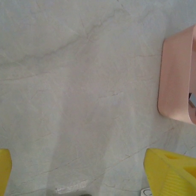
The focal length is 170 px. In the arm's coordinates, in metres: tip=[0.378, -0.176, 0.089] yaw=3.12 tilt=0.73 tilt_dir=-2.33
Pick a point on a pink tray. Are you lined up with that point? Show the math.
Pink tray: at (176, 76)
Where the gripper would land if lowered straight down: (38, 137)
Error right in the image ≈ 0.169 m
Error up in the image ≈ 0.064 m
Image right, in the arm's axes = (cos(yaw), sin(yaw)) = (cos(3.12), sin(3.12)) = (-1.000, 0.022)
Image up, in the arm's axes = (-sin(yaw), cos(yaw)) = (-0.022, -1.000)
Move = error right × image right + error up × image up = 0.169 × (-1.000, 0.022) + 0.064 × (-0.022, -1.000) = (-0.170, -0.060) m
Goal = tip + move = (0.378, -0.176) + (-0.170, -0.060) = (0.208, -0.236) m
Length of the move = √((-0.170)² + (-0.060)²) = 0.180 m
Lined up (within 0.02 m)? 0.180 ≥ 0.02, so no
